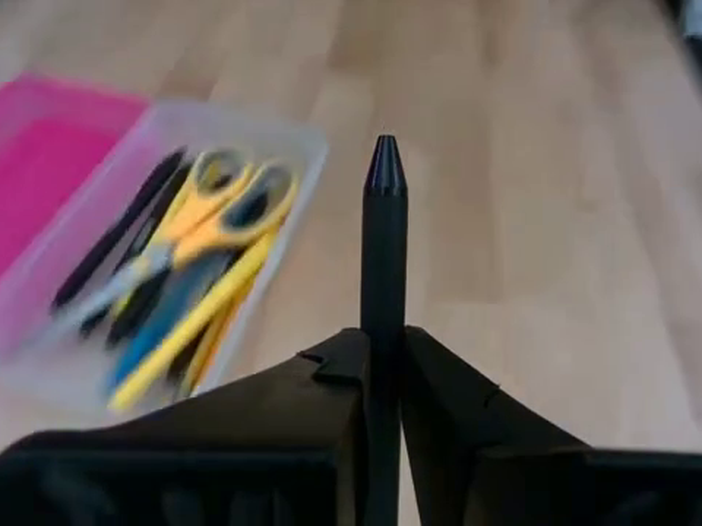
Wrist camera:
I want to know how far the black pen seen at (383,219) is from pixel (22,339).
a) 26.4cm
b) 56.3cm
a

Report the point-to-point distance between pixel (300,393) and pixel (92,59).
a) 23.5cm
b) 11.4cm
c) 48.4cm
c

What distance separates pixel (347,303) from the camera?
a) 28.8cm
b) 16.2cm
a

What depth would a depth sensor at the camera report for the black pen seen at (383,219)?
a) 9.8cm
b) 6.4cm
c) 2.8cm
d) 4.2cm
a

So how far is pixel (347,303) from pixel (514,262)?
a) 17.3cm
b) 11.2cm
b

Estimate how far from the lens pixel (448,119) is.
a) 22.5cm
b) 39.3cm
b

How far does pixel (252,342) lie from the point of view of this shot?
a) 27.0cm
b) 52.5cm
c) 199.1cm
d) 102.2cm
a

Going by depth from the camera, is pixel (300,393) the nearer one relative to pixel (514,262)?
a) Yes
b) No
a

